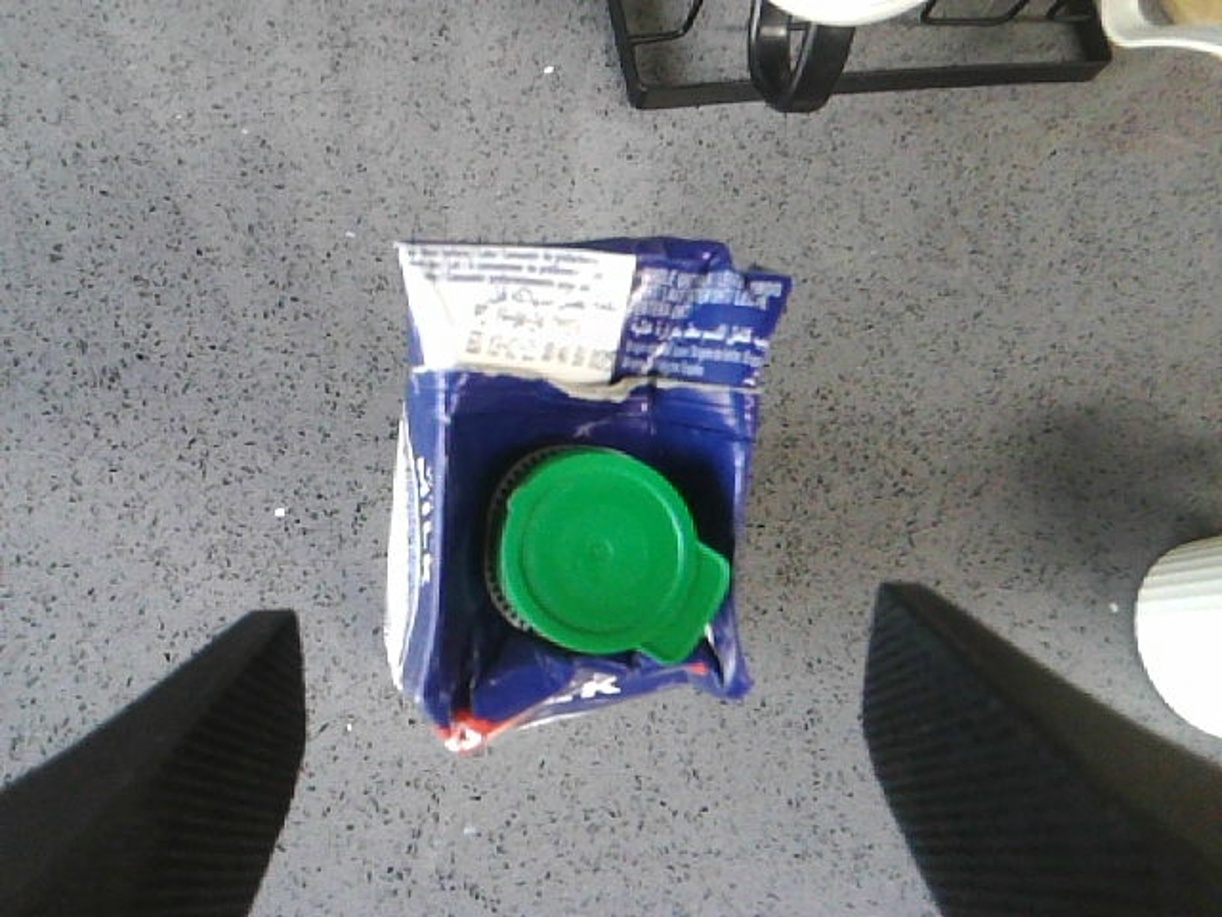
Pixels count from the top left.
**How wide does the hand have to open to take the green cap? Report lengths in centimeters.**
Something like 3.8 cm.

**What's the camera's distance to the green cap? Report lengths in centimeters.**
Roughly 15.2 cm from the viewpoint.

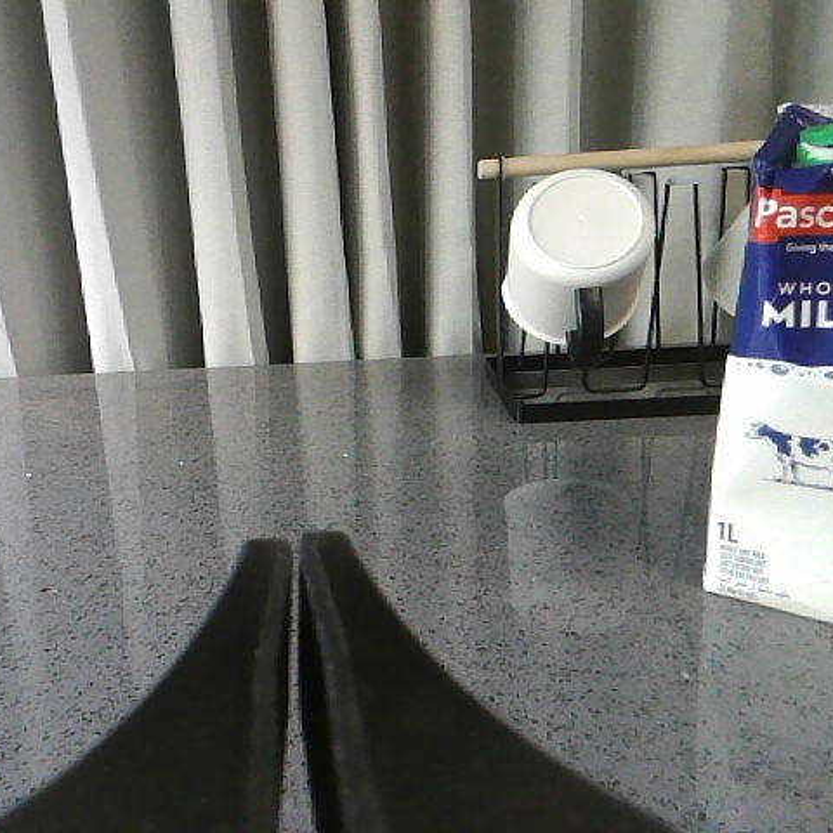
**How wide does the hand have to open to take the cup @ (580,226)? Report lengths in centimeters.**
Something like 8.5 cm.

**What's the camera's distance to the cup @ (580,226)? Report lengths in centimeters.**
Roughly 54.2 cm from the viewpoint.

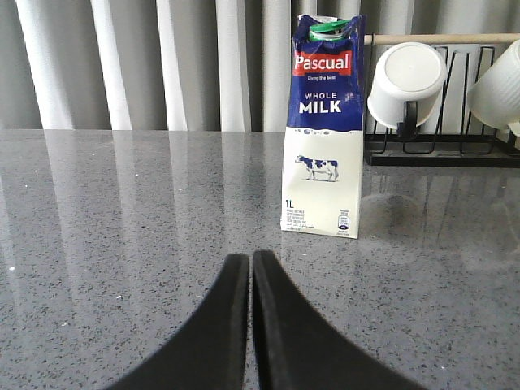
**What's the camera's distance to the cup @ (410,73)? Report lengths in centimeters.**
Roughly 51.7 cm from the viewpoint.

